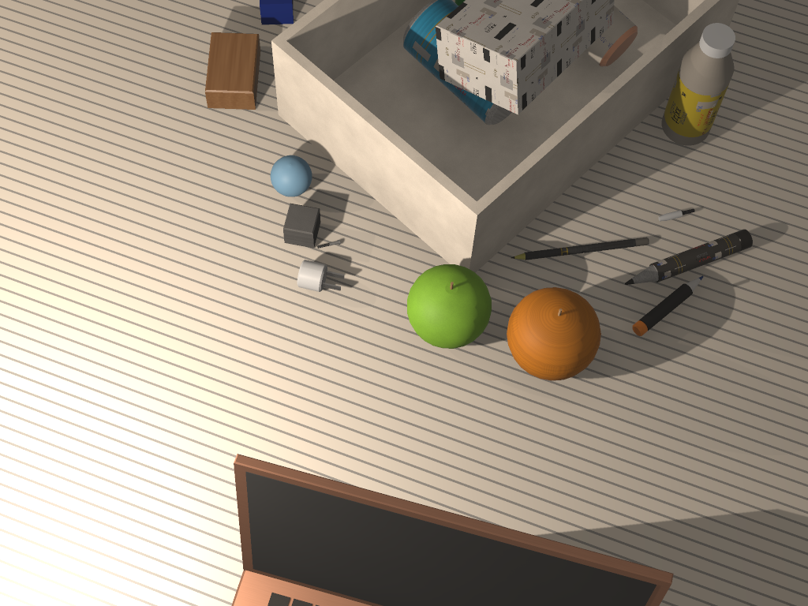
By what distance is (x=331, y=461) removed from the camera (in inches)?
47.65

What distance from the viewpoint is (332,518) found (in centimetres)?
102.2

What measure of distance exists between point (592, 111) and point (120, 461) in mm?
522

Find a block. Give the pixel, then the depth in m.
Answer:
(233, 71), 1.357 m

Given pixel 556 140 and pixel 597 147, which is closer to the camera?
pixel 556 140

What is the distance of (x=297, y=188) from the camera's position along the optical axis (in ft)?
4.276

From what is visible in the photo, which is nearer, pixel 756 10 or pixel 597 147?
pixel 597 147

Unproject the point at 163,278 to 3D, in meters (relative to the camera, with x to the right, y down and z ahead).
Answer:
(-0.225, -0.022, 1.286)

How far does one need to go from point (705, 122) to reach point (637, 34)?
12.3cm

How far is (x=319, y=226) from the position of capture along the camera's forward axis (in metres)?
1.311

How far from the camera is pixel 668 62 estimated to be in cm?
131.2

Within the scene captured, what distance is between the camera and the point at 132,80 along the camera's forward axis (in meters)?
1.385

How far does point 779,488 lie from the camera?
3.970 ft

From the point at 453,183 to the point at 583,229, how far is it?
18.1 centimetres

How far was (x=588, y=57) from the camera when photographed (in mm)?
1410

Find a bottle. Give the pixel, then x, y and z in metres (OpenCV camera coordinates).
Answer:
[700,86], at (0.276, -0.202, 1.282)

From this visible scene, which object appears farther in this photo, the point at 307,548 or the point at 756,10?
the point at 756,10

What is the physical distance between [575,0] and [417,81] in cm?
19.7

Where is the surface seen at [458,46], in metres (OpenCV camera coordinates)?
(0.050, -0.234, 1.260)
